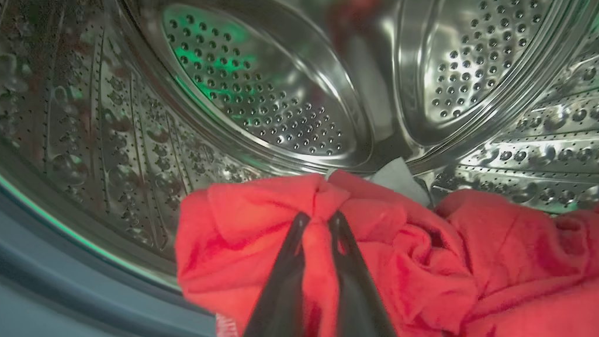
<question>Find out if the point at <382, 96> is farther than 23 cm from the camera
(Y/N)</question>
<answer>Y.</answer>
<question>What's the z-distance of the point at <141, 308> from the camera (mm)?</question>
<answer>152</answer>
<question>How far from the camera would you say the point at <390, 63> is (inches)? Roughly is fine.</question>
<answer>14</answer>
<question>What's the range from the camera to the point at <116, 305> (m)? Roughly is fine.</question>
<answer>0.15</answer>
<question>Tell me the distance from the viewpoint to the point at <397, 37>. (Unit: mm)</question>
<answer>328</answer>
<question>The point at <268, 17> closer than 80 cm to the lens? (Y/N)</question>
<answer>Y.</answer>
